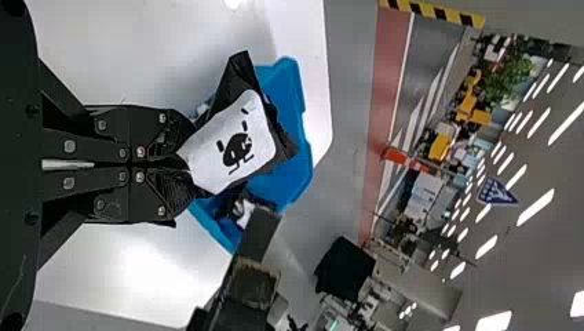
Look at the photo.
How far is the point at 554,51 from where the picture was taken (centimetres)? 678.4cm.
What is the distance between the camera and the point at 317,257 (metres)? 4.647m.
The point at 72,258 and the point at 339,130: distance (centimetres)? 289.3cm.
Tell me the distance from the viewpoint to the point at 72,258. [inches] 14.0in.
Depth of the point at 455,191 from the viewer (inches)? 389.1in.
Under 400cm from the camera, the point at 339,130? Yes.
